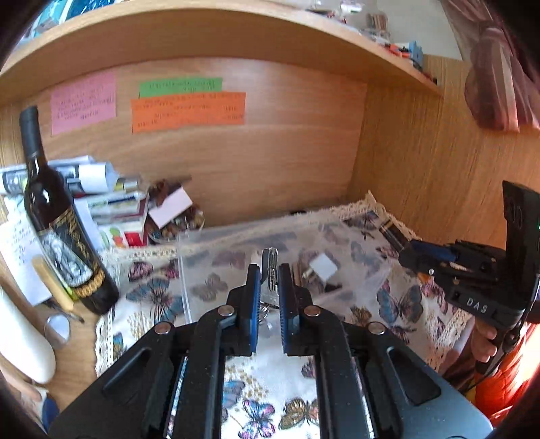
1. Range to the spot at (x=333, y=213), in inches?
18.4 inches.
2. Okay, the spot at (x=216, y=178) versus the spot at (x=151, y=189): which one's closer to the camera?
The spot at (x=151, y=189).
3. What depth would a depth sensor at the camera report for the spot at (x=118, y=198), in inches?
9.3 inches.
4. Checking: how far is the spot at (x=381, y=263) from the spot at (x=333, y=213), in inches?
6.5 inches.
